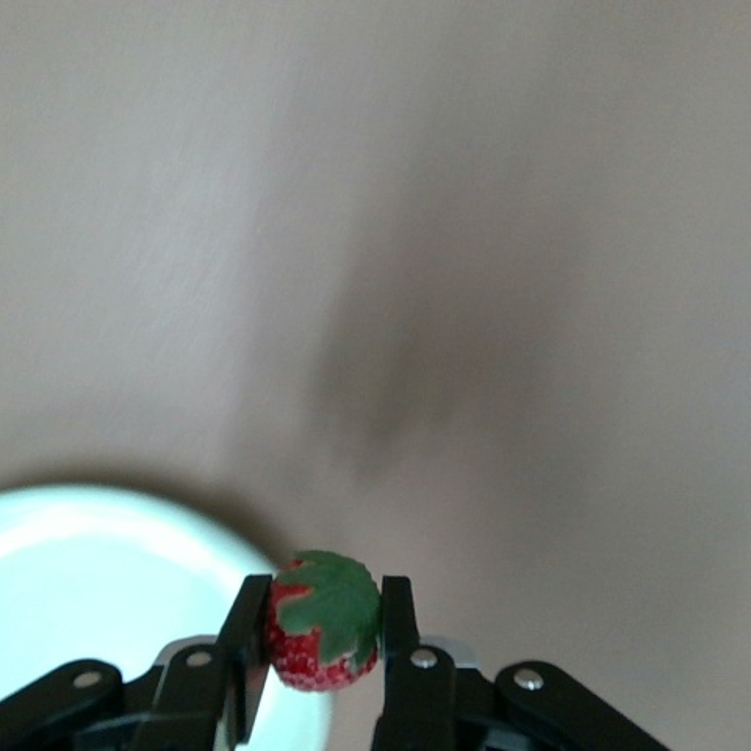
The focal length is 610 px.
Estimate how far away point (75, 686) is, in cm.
10.6
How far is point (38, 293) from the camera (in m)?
0.23
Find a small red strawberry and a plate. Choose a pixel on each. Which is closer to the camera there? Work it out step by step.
Small red strawberry: at (321, 637), depth: about 12.9 cm
Plate: at (30, 610), depth: about 25.1 cm
Compare the depths: 12.9 < 25.1
Closer: small red strawberry
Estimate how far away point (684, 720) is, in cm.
29.4
